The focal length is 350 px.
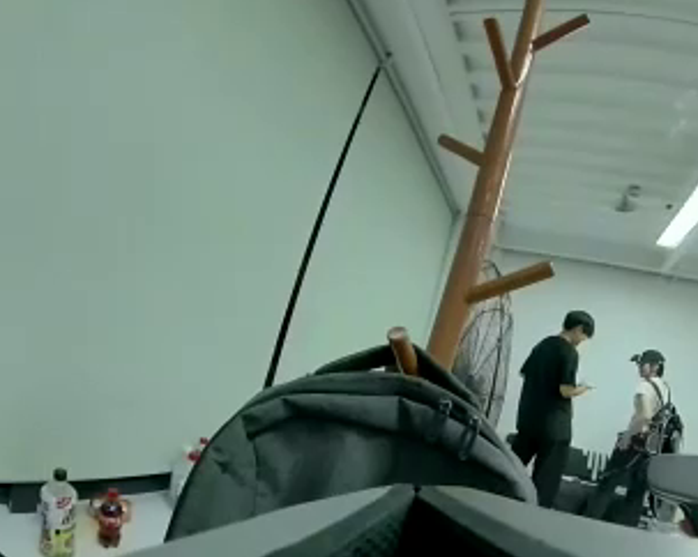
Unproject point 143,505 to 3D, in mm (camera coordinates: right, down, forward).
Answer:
(-684, 695, 918)

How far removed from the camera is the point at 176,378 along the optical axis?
3.403 feet

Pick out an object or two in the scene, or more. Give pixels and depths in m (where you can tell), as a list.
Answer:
- backpack (321, 440)
- coat rack (496, 176): 0.367 m

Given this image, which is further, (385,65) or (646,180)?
(646,180)

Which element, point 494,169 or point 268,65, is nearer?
point 494,169

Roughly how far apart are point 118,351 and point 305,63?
47.57 inches

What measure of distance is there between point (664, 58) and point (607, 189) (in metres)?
1.376

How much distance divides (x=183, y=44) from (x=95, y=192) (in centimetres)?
48.0

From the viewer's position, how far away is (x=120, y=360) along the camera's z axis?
885 mm

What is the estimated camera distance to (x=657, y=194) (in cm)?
215.0

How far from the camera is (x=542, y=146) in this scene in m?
2.335

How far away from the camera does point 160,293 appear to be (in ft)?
3.208

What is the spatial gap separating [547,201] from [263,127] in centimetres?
277.5

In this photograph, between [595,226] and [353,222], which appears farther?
[595,226]

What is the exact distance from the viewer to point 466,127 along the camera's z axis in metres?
2.316

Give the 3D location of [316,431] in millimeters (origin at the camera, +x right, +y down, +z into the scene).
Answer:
(-28, 121, 262)

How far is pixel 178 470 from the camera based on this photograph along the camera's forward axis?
3.281 feet

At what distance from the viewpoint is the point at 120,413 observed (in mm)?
883
